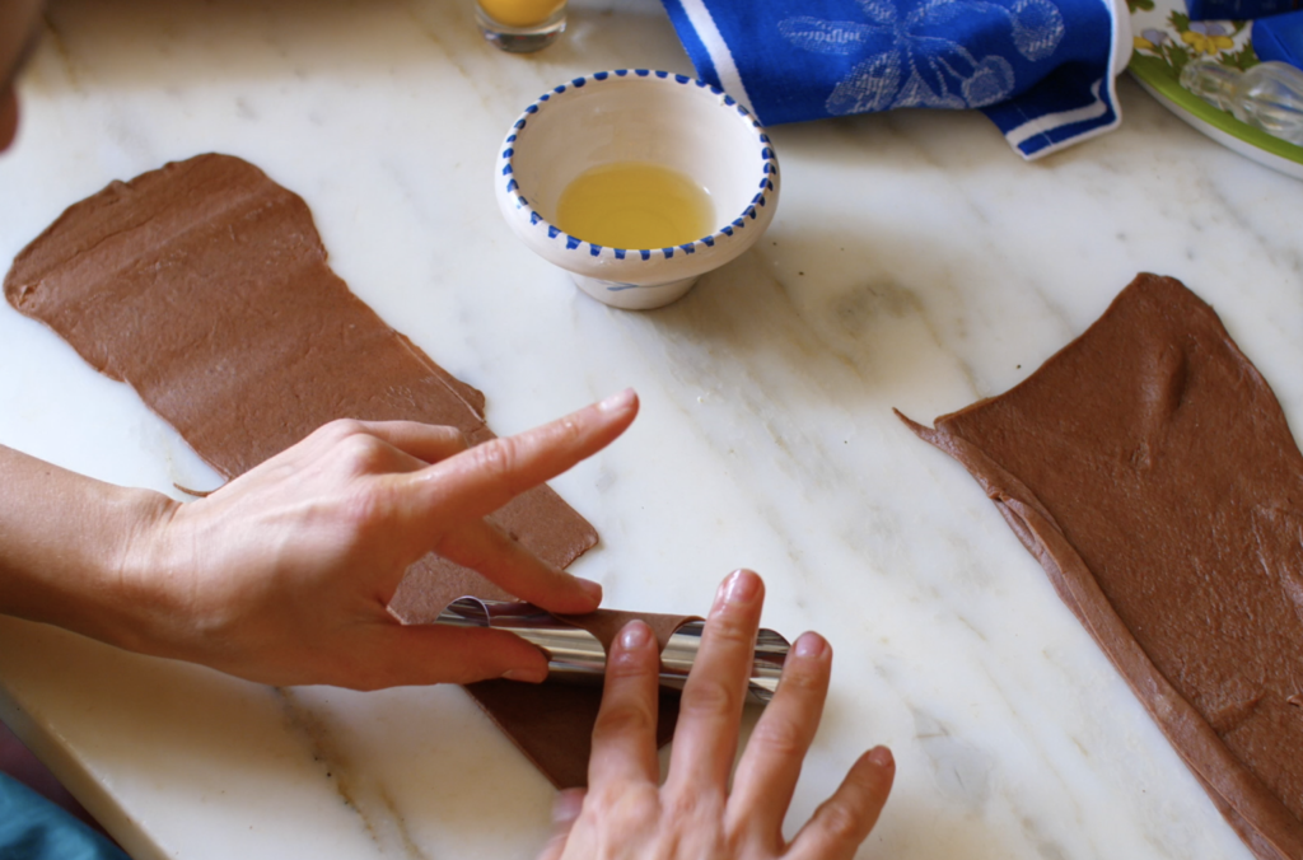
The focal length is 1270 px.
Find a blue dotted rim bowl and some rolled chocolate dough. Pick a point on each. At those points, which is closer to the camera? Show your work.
Blue dotted rim bowl: at (639, 135), depth ≈ 53.5 cm
Rolled chocolate dough: at (275, 368), depth ≈ 48.5 cm
Compare the depths: 48.5 < 53.5
Closer to the camera: rolled chocolate dough
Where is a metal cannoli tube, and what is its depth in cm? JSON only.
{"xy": [592, 654], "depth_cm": 41.2}
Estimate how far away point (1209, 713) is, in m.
0.428
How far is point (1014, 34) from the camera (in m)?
0.573
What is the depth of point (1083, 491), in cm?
47.1
